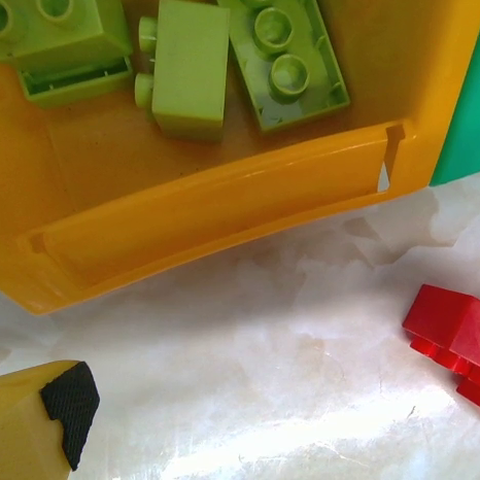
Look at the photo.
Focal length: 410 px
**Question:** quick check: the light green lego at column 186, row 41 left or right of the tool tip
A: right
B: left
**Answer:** B

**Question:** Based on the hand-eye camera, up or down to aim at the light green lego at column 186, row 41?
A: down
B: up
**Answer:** B

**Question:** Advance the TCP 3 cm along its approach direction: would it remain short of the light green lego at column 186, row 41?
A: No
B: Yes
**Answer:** B

